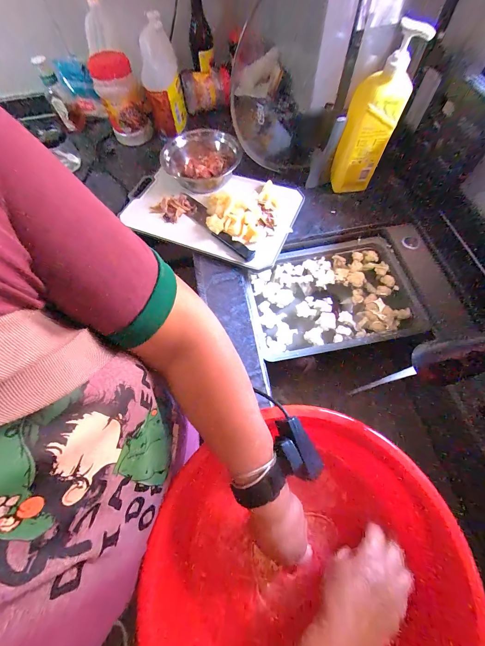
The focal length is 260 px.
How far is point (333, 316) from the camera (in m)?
0.543
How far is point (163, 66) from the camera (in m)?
0.573
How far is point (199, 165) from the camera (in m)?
0.591
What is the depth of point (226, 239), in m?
0.562
